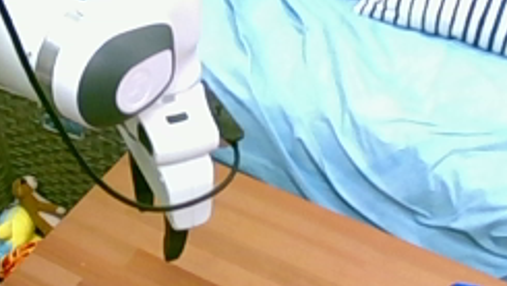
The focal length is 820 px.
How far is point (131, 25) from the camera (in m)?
0.663
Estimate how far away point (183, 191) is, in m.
0.772
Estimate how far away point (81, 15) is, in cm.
66.8
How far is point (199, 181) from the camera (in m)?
0.773
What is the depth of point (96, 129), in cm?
67.6
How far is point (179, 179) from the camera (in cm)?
76.5
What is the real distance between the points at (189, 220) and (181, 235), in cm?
8.7
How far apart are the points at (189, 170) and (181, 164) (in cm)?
1.0
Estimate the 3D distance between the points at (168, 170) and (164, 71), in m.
0.109
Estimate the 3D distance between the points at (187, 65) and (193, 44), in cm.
2.2
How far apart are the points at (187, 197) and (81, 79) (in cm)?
18.0
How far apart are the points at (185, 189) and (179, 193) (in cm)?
0.7
